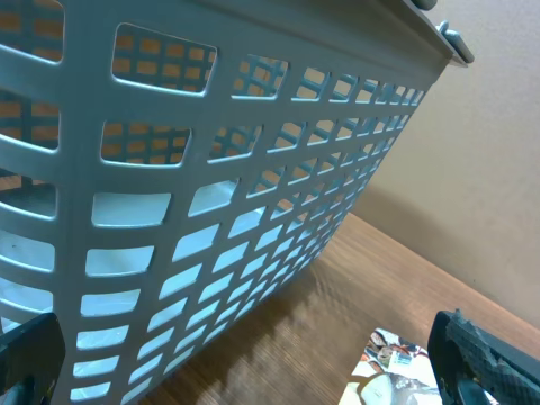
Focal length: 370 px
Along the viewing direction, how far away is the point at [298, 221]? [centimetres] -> Somewhere near 26.5 centimetres.
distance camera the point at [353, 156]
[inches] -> I'd say 10.5 inches.
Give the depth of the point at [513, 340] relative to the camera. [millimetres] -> It's 489 millimetres away.
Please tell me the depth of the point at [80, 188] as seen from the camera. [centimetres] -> Looks like 9.7 centimetres.
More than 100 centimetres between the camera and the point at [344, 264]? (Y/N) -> N
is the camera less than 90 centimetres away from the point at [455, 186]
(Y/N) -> Y
